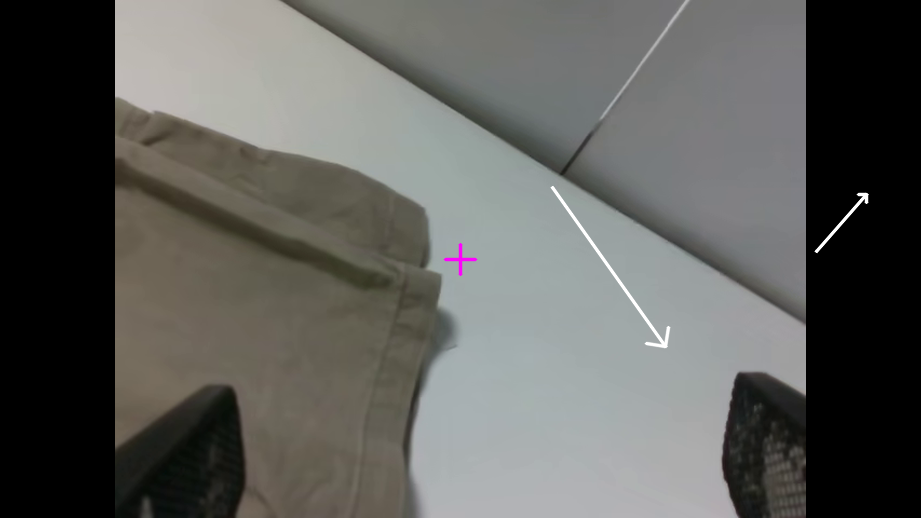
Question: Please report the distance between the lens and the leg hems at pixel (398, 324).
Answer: 37.5 cm

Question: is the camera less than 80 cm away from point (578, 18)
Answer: Yes

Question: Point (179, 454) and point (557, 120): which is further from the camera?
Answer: Point (557, 120)

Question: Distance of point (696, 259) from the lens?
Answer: 48.6 cm

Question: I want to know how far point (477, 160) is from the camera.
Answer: 46.5 cm

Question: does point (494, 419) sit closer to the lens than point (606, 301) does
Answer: Yes

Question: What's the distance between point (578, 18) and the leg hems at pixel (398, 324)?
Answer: 21.5 cm

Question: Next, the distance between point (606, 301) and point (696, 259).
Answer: 9.2 cm

